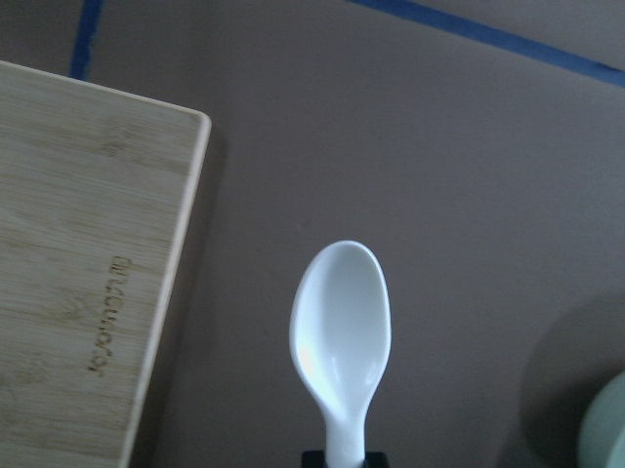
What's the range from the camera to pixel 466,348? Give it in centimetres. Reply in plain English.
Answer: Pixel 466,348 has a depth from the camera of 30.1 cm.
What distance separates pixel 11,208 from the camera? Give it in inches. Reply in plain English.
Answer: Pixel 11,208 appears at a camera distance of 9.7 in.
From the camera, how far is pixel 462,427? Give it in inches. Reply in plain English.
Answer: From where the picture was taken, pixel 462,427 is about 12.1 in away.
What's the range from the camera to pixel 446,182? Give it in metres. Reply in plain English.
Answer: The range from the camera to pixel 446,182 is 0.284 m.
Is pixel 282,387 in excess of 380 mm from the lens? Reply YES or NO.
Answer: NO
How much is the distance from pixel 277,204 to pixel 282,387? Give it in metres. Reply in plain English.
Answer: Measured point to point, pixel 277,204 and pixel 282,387 are 0.116 m apart.
